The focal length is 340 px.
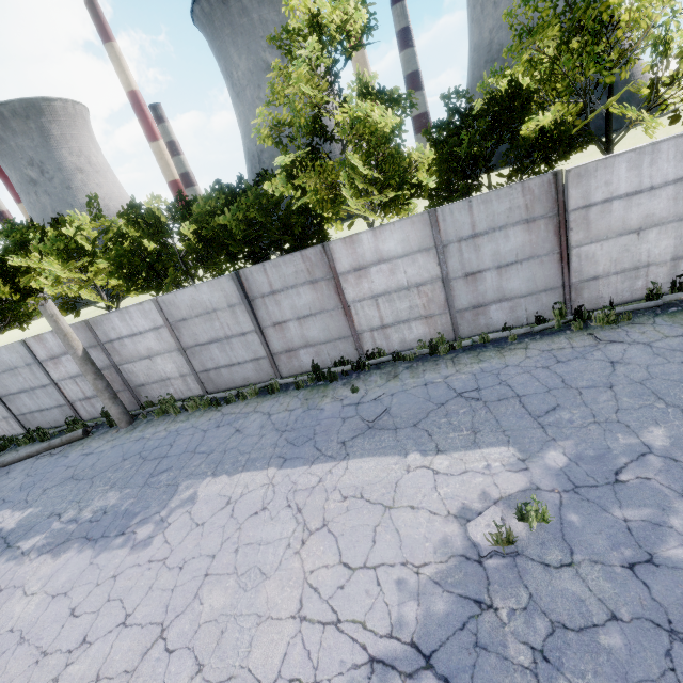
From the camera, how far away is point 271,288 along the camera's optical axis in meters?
10.3

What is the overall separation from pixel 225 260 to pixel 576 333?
12358mm

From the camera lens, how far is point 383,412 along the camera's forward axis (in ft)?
26.0

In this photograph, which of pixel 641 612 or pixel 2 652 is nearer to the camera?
pixel 641 612

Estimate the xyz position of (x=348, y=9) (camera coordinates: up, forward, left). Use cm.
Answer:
(869, 893, -18)

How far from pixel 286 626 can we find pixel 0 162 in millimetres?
116832

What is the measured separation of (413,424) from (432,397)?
3.19ft

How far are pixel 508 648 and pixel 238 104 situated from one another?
280 feet

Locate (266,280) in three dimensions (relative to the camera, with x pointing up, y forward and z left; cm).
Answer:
(183, 1018, 224)

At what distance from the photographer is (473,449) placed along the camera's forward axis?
243 inches

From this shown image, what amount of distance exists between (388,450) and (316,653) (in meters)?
3.37

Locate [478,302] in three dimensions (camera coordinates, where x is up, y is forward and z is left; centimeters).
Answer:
(108, 945, -379)

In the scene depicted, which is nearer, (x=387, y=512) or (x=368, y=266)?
(x=387, y=512)

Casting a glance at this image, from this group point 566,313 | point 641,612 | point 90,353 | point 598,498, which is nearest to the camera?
point 641,612

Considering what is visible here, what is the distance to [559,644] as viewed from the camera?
353 cm

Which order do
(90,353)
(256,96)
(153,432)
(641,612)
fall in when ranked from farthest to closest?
(256,96) → (90,353) → (153,432) → (641,612)

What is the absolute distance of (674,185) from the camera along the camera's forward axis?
7.56 m

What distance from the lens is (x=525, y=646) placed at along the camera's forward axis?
11.8ft

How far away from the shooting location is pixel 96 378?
11172mm

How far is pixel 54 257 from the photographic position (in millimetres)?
16141

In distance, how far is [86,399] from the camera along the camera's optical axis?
43.0 feet

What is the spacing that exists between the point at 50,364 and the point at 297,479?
1151cm

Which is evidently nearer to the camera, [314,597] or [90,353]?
[314,597]
